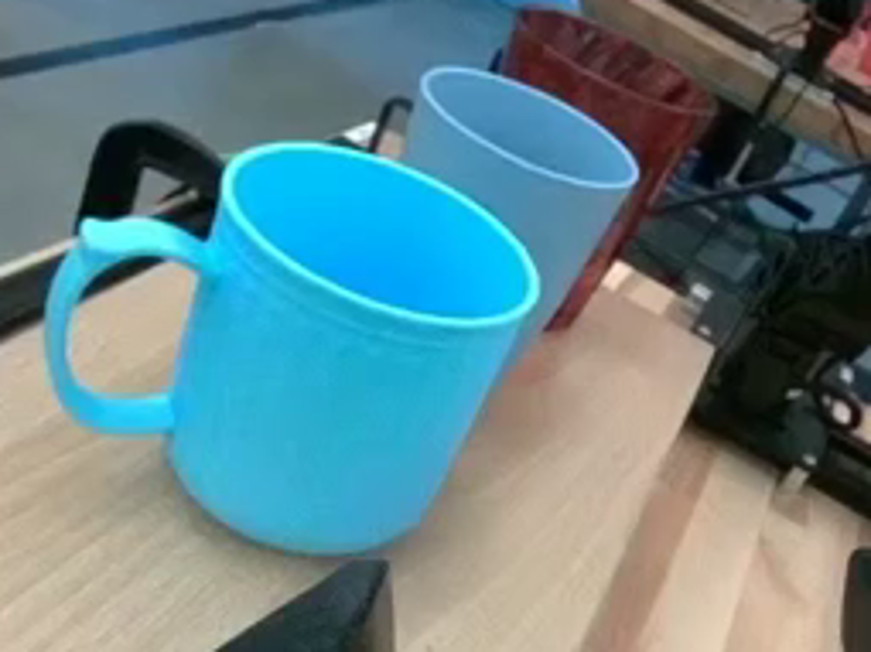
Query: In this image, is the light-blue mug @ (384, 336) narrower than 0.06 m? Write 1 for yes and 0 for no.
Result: 0
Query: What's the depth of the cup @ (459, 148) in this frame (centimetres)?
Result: Somewhere near 34.3 cm.
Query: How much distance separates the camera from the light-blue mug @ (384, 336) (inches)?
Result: The light-blue mug @ (384, 336) sits about 10.4 in away.
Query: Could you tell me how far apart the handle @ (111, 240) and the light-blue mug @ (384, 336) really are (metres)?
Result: roughly 0.067 m
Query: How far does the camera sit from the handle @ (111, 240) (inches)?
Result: 10.2 in.
